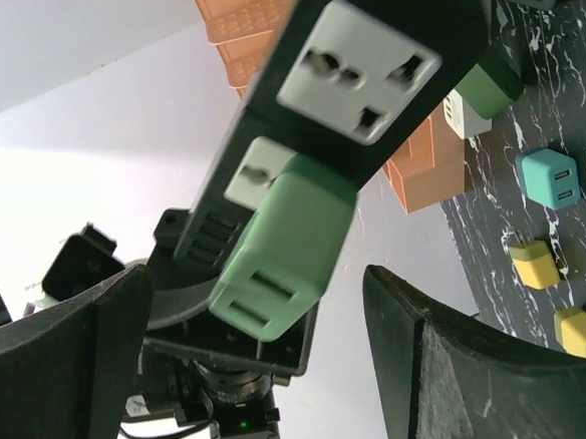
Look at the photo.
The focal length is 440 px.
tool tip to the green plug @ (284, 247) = 3.4 centimeters.
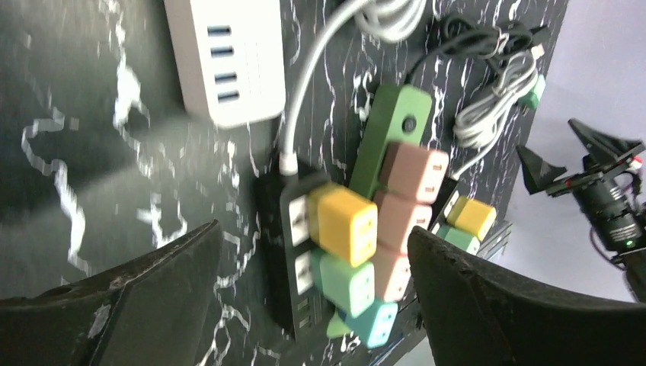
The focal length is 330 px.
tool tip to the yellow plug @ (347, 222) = 6.2 centimeters.
